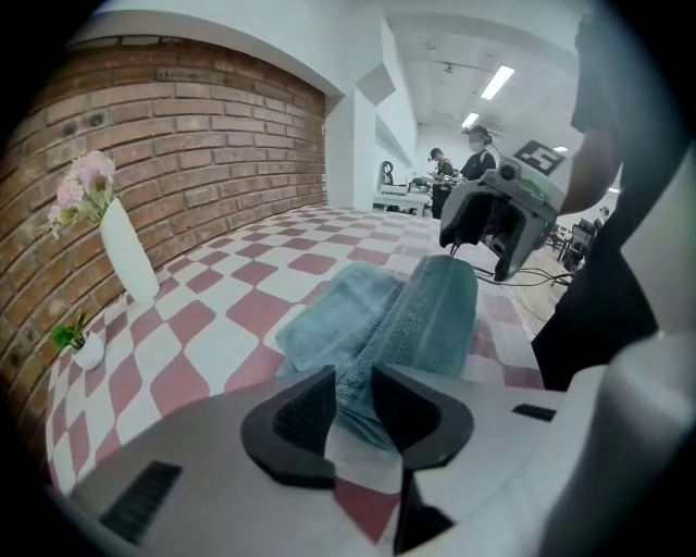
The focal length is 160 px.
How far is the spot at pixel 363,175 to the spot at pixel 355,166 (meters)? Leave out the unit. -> 0.151
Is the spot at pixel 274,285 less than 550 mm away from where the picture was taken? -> yes
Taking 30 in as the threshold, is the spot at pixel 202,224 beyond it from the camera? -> no
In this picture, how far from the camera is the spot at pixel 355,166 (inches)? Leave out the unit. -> 35.1
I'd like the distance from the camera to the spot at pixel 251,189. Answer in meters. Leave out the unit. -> 0.541
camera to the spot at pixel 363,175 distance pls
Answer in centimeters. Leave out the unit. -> 102.5
